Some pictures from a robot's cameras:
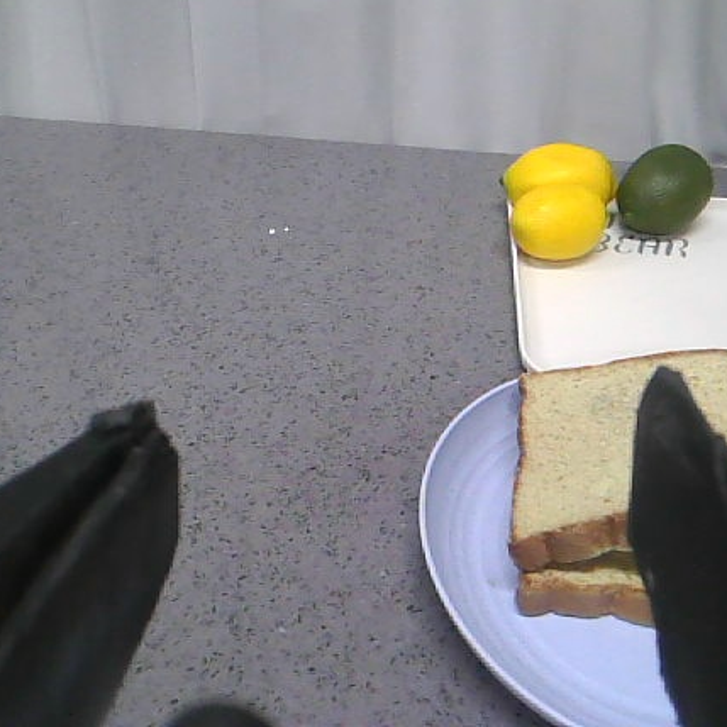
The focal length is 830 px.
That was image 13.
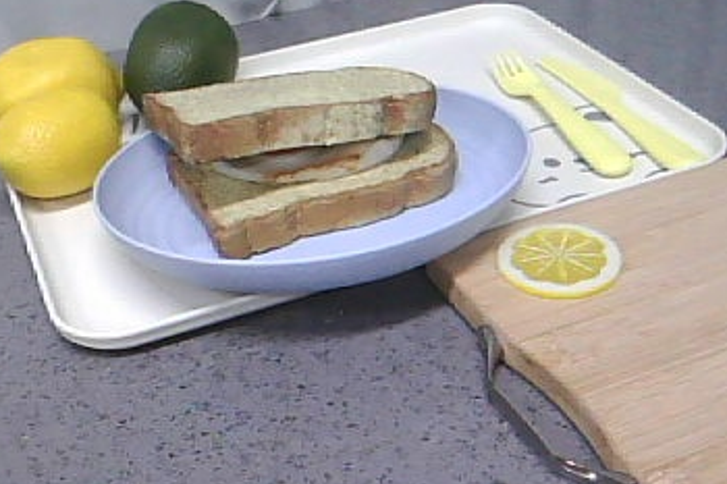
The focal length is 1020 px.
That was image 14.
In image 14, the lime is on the left.
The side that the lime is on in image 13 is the right.
